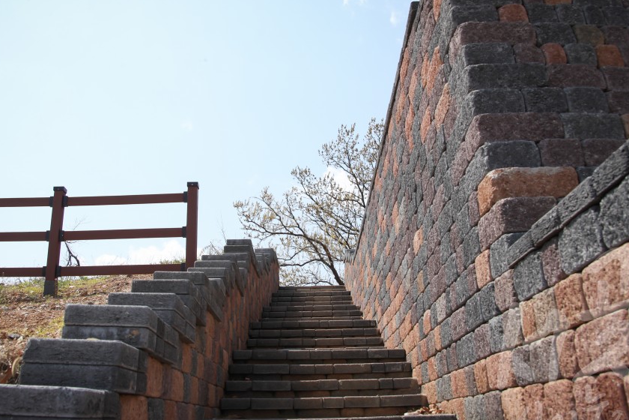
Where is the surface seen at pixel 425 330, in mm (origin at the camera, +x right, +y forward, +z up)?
(974, 4846, -1055)

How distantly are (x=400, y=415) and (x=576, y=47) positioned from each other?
309cm

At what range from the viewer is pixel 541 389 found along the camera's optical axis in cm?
275

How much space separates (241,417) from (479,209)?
2816 millimetres

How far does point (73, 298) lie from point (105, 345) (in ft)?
15.3

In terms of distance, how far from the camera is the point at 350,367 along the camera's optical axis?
5.47 metres

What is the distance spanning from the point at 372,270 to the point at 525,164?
471cm

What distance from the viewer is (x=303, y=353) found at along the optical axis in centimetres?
582

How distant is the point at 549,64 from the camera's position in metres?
3.55

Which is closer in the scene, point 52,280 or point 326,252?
point 52,280

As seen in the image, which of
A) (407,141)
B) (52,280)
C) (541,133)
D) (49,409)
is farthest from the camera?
(52,280)

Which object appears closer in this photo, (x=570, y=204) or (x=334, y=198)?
(x=570, y=204)

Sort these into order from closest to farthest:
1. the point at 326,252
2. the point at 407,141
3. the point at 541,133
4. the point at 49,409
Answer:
the point at 49,409 < the point at 541,133 < the point at 407,141 < the point at 326,252

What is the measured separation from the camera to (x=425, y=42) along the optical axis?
4338 mm

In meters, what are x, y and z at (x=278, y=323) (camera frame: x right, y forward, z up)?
(-0.47, 7.13, -1.48)

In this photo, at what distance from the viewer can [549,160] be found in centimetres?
323

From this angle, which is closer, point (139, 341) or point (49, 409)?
point (49, 409)

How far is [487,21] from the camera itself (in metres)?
3.61

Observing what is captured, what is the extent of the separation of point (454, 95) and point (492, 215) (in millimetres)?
977

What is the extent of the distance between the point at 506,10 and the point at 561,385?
2.41m

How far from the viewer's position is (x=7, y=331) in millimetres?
4767

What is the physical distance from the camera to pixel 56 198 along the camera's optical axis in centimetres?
733

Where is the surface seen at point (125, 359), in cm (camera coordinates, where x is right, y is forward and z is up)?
(-89, 254, -71)
